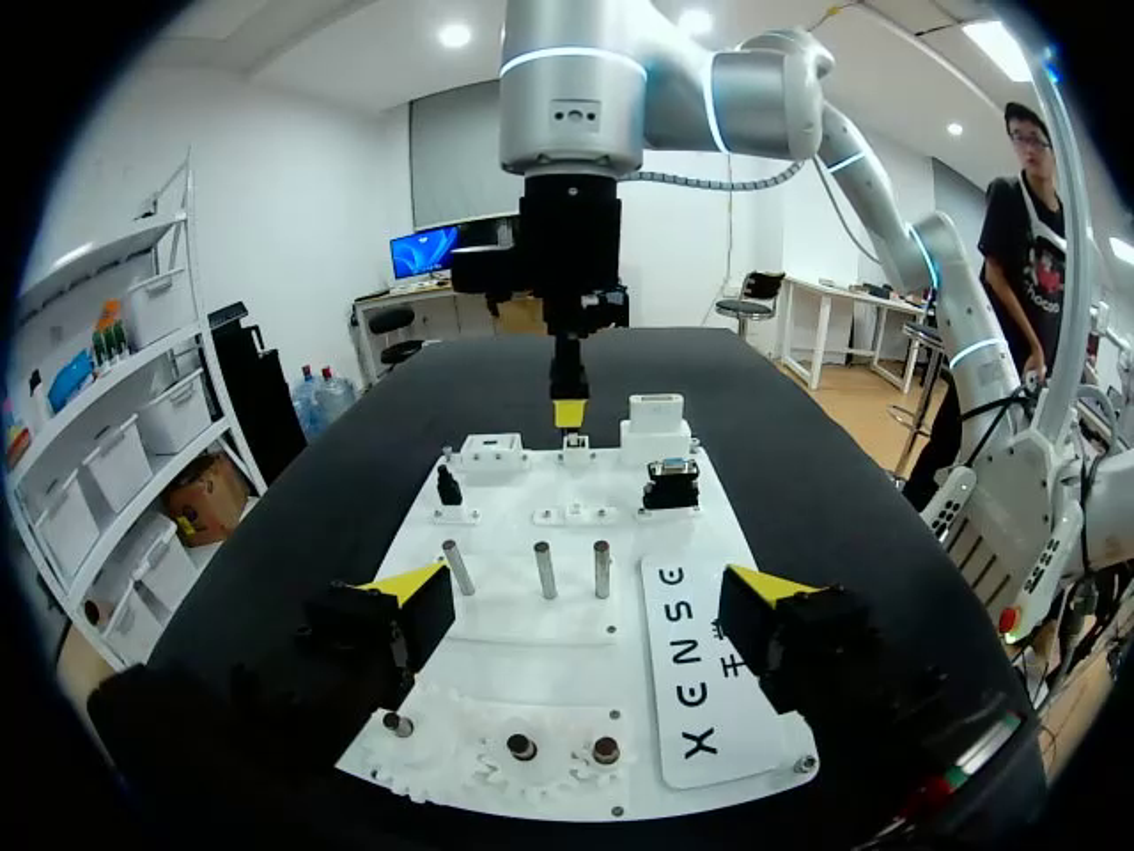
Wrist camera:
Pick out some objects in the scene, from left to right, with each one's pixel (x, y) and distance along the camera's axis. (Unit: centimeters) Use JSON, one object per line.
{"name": "water bottle", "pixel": [333, 396], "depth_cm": 162.3}
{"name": "black stool", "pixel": [390, 320], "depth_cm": 204.9}
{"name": "computer monitor", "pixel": [427, 252], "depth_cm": 266.1}
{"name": "metal peg", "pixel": [452, 555], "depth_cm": 18.5}
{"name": "metal peg", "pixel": [548, 585], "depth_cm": 19.2}
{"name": "white assembly board", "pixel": [587, 672], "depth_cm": 15.8}
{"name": "metal peg", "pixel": [601, 548], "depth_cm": 17.9}

